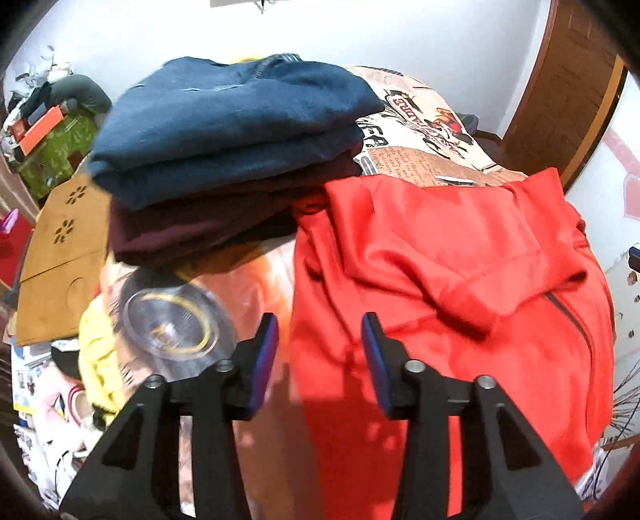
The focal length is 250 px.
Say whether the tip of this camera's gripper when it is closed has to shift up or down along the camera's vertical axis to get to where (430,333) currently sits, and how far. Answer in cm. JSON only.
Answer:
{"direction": "down", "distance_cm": 2.8}

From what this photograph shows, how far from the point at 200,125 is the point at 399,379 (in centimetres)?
17.4

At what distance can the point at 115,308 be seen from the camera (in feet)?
0.612

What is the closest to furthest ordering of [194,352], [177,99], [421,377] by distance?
[421,377] < [177,99] < [194,352]

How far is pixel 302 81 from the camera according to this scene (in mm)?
175

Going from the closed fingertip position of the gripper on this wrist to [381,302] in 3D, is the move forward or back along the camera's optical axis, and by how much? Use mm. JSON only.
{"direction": "forward", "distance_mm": 70}

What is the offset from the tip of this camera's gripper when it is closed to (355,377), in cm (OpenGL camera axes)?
(2.7, -5.7, -4.1)

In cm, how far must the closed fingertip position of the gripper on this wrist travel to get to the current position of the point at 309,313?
7.2

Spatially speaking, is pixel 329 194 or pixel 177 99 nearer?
pixel 177 99

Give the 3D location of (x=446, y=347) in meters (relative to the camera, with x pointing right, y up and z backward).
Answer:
(0.105, -0.075, -0.176)

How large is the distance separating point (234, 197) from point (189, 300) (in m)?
0.112

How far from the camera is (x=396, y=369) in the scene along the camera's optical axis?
76mm

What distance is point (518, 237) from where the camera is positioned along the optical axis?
234mm

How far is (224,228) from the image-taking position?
21.0 centimetres

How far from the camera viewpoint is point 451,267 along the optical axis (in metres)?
0.213

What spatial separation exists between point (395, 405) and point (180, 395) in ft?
0.228

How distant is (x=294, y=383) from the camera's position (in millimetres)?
195

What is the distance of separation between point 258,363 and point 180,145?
0.140 metres

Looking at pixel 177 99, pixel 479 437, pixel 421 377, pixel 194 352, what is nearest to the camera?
pixel 479 437

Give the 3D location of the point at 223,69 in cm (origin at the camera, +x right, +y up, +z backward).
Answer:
(-12.7, 24.3, -23.0)

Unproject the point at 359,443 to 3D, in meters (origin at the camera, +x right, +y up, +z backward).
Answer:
(0.030, -0.143, -0.149)

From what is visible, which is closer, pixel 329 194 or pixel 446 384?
pixel 446 384

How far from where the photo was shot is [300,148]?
181 millimetres

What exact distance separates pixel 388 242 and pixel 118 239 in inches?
9.57

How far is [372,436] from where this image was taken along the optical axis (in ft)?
0.488

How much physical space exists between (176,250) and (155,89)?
156 millimetres

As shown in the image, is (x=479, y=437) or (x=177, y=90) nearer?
(x=479, y=437)
